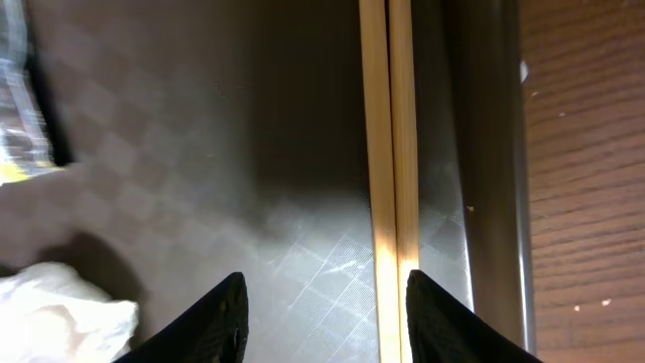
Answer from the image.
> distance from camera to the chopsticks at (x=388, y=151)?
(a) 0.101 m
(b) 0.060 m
(a) 0.101 m
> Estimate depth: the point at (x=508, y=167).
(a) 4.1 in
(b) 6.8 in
(a) 4.1 in
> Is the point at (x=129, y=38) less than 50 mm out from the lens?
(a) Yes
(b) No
(b) No
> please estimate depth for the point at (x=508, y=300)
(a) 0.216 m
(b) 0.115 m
(b) 0.115 m
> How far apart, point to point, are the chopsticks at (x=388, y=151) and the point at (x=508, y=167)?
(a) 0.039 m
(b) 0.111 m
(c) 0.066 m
(a) 0.039 m
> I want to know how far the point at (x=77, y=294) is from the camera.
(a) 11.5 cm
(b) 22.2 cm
(a) 11.5 cm
